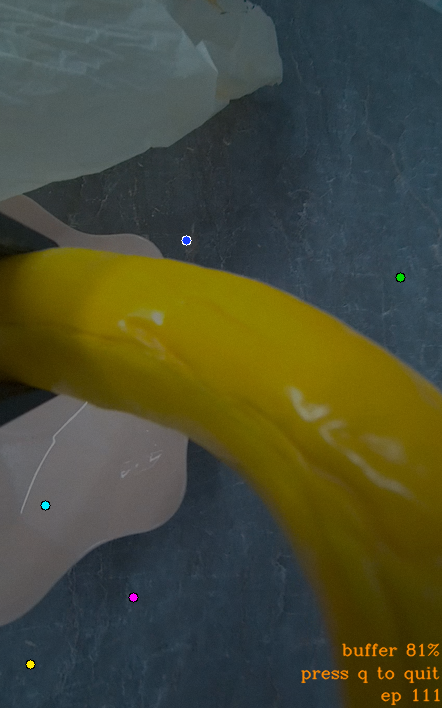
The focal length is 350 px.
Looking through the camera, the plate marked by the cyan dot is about twenty-six centimetres away.
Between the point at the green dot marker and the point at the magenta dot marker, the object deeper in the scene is the point at the green dot marker.
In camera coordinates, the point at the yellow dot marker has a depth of twenty-six centimetres.
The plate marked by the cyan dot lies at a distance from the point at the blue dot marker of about twenty-four centimetres.
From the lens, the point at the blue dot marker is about thirty-three centimetres away.
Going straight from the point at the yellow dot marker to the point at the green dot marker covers forty-five centimetres.
